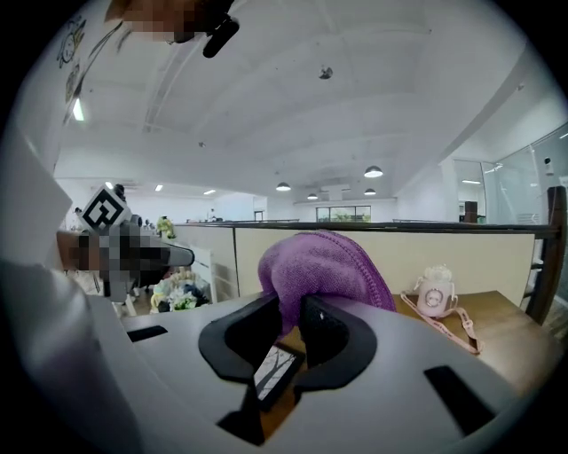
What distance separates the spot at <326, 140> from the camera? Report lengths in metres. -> 3.55m
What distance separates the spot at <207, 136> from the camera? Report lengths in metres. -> 3.11m
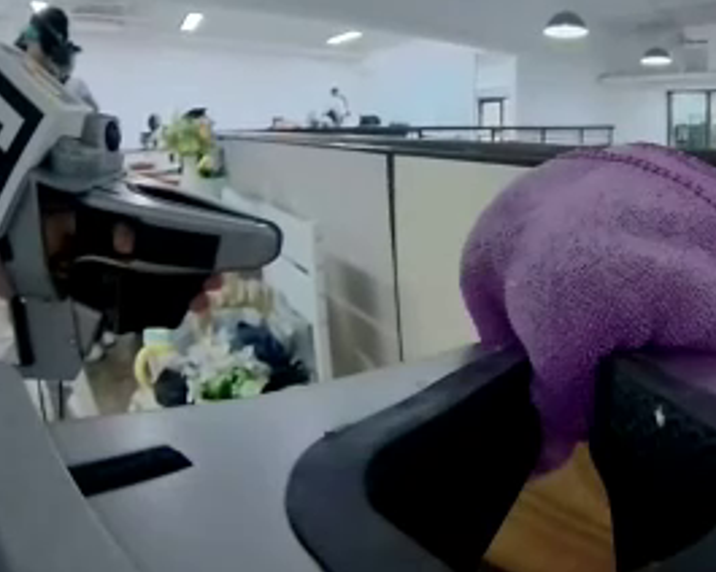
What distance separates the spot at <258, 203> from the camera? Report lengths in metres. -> 1.77m
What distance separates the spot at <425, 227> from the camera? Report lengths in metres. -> 0.86m
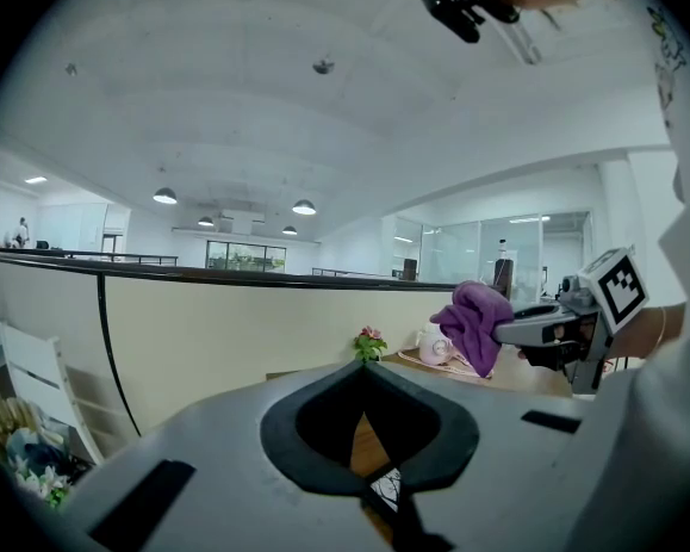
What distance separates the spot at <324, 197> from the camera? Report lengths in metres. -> 4.99m
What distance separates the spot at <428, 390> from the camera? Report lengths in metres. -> 0.07m
